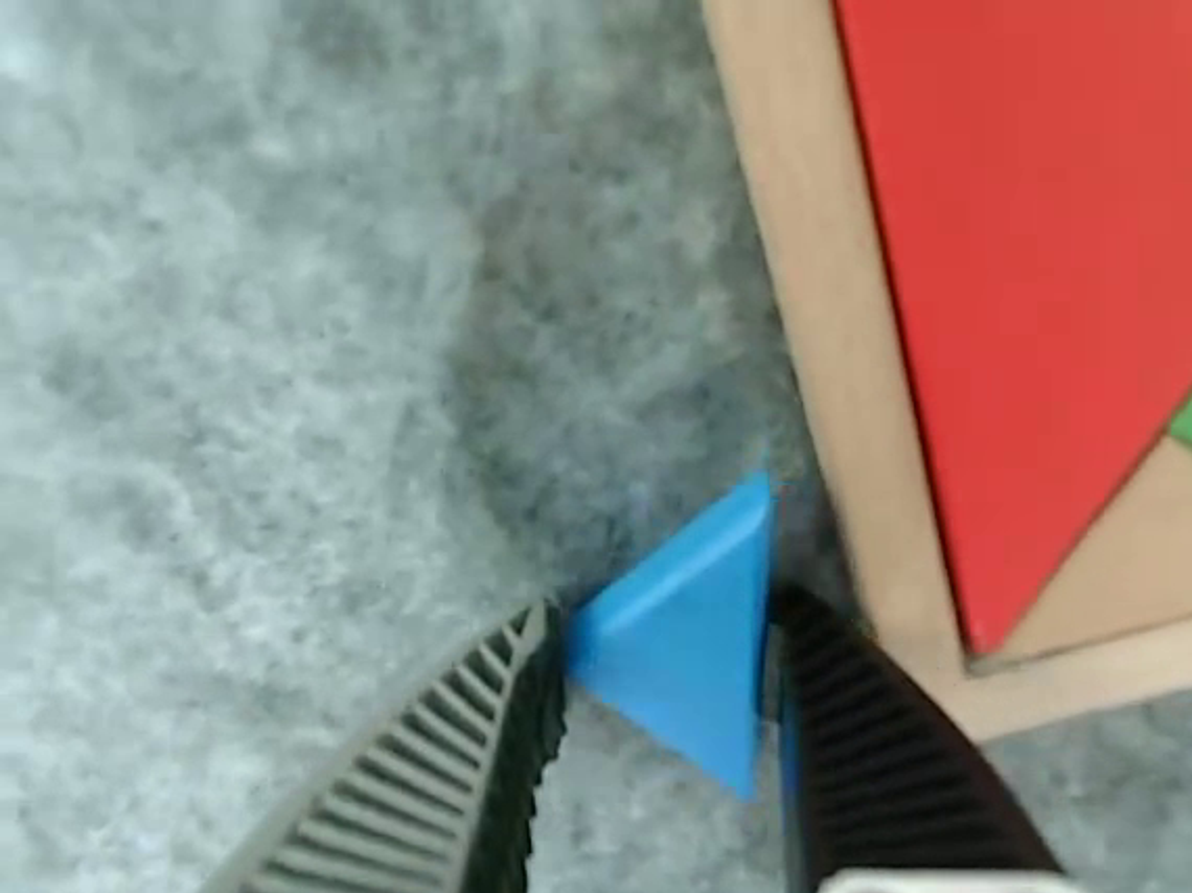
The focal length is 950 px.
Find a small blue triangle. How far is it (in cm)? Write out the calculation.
Position in the image: (680, 630)
Edge pixels: (570, 624), (764, 636)
Apparent span = √((764 - 570)² + (636 - 624)²) = 194 px
Real span ≈ 2.5 cm
Distance = focal length · real span / apparent span = 950 · 2.5 / 194 = 12.2 cm
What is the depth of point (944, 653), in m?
0.121
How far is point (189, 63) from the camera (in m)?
0.091
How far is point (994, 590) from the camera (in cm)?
11.4
